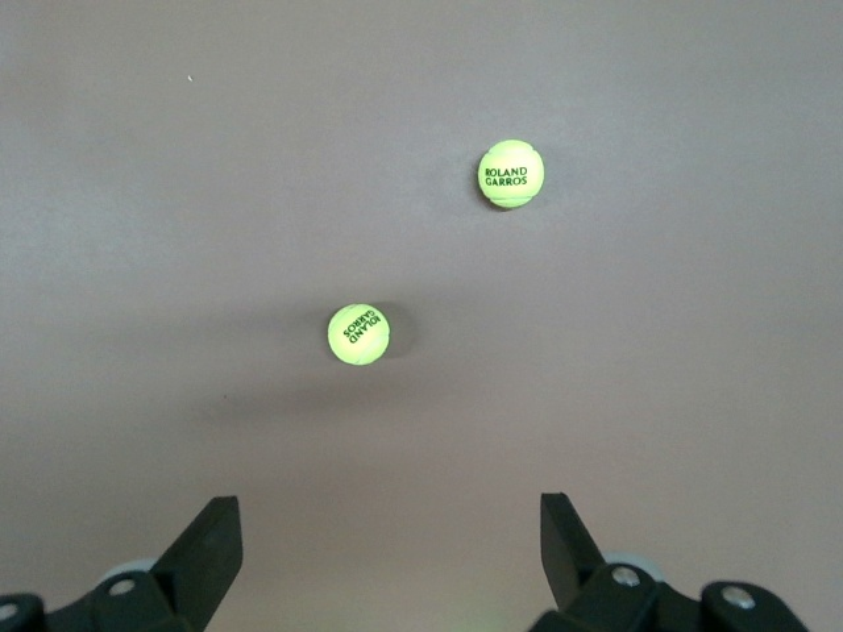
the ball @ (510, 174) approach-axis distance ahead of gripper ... 14.5 inches
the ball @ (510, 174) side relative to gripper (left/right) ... right
